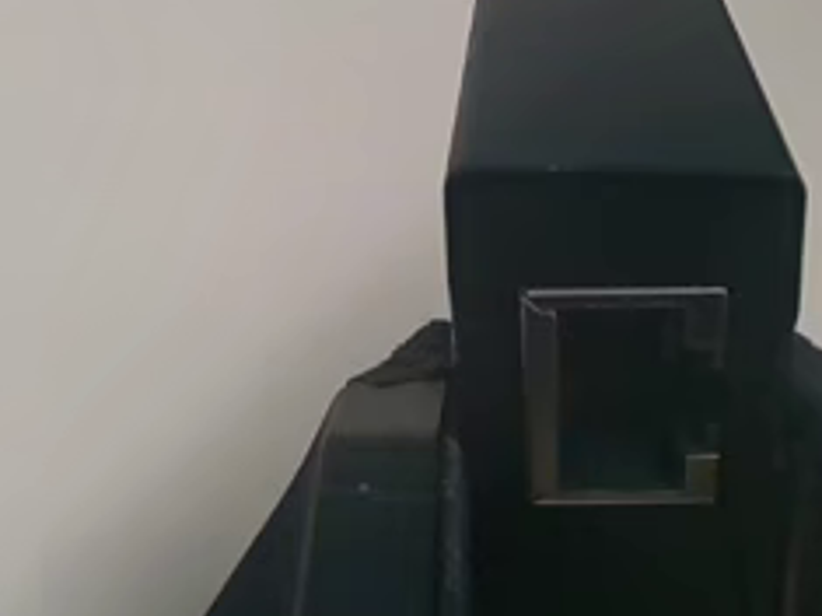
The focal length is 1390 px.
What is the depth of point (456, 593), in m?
0.07
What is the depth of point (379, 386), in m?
0.09
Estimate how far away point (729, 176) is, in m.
0.08
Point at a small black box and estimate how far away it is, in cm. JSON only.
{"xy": [624, 432], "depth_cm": 8.0}
